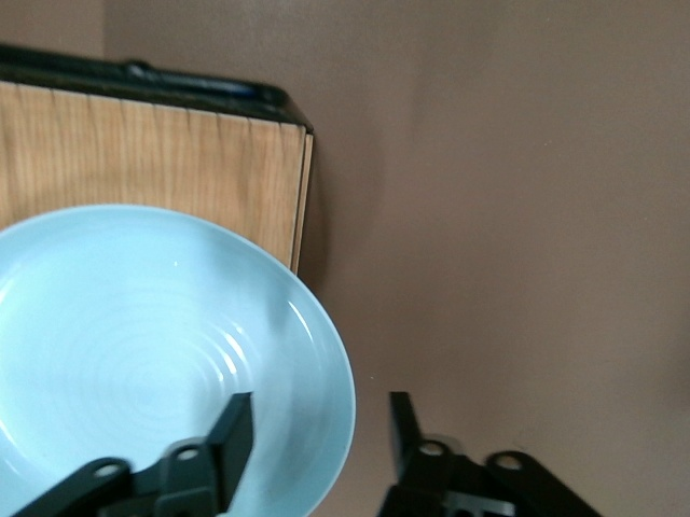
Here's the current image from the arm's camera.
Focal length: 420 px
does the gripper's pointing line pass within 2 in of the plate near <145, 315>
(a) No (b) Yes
(a) No
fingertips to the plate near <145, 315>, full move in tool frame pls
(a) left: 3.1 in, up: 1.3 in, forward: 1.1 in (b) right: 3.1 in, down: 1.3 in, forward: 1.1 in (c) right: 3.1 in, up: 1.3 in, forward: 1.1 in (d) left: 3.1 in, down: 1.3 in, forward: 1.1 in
(a) left: 3.1 in, up: 1.3 in, forward: 1.1 in
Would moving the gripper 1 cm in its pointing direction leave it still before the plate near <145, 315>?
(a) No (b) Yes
(b) Yes
